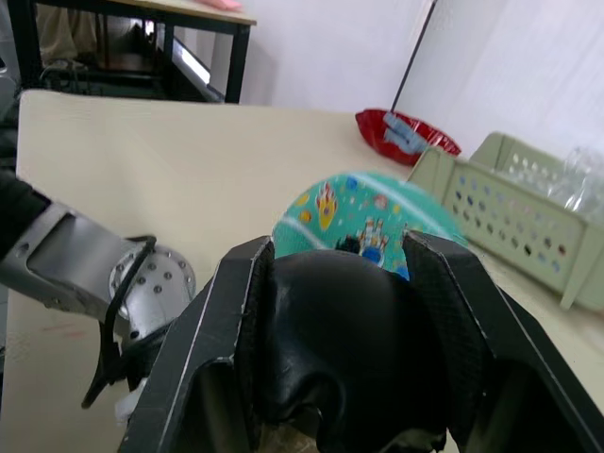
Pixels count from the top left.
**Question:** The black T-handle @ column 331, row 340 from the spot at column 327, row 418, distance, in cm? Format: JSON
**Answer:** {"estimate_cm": 1.3}

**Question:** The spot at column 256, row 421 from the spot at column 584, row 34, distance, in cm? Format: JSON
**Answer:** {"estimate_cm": 90.2}

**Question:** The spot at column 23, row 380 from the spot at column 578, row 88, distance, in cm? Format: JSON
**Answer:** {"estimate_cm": 91.9}

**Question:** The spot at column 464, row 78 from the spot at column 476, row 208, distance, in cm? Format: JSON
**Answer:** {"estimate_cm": 50.4}

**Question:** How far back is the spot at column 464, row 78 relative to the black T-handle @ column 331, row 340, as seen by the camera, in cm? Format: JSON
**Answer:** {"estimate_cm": 81.8}

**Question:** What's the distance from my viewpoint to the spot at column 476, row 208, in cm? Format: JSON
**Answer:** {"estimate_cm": 52.6}

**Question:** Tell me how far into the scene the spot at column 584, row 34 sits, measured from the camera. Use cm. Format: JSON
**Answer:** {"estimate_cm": 68.1}

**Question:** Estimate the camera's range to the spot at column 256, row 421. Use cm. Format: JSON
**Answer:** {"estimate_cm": 6.3}

